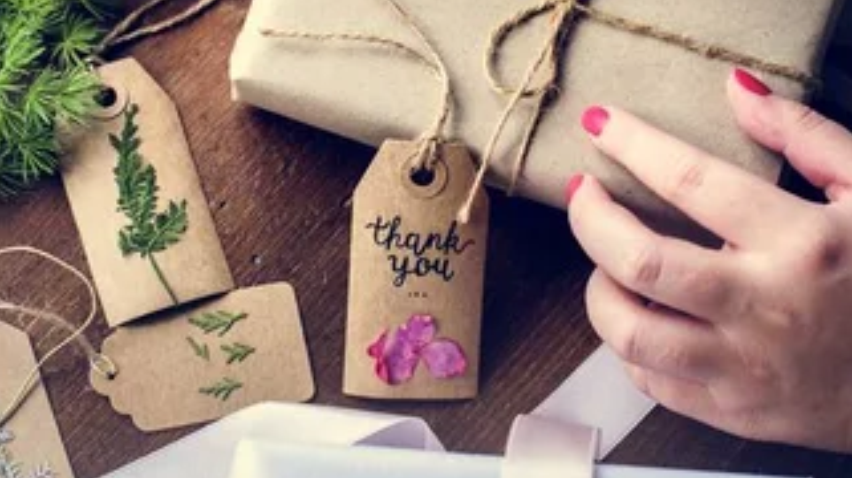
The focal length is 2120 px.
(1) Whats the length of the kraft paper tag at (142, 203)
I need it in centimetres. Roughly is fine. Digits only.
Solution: 9
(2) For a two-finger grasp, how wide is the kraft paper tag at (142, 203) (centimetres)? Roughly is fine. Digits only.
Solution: 5
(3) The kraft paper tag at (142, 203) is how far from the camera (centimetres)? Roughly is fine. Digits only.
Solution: 78
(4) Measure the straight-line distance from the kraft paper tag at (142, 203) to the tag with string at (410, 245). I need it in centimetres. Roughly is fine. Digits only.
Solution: 10
